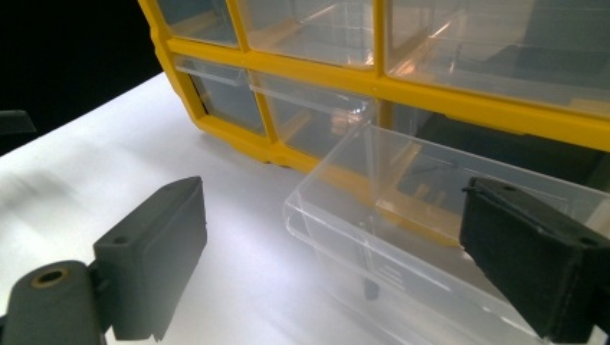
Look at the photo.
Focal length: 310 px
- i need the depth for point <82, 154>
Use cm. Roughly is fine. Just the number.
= 41
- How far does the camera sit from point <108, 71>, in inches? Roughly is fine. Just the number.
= 26
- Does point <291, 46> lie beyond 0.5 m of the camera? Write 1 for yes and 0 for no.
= 0
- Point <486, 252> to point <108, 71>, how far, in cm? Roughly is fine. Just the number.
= 77
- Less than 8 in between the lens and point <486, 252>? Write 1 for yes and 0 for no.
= 1
